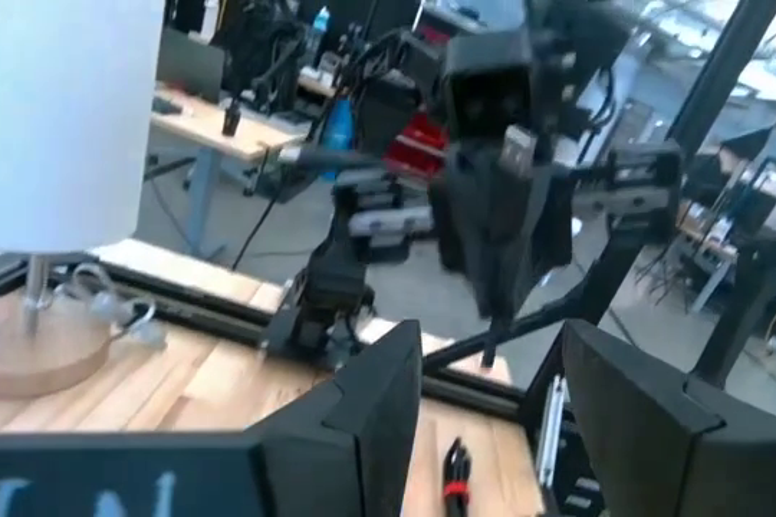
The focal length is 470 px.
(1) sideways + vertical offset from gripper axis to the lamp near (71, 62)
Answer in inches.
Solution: Left 12 in; up 3 in.
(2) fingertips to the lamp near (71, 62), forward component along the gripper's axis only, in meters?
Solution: 0.29 m.
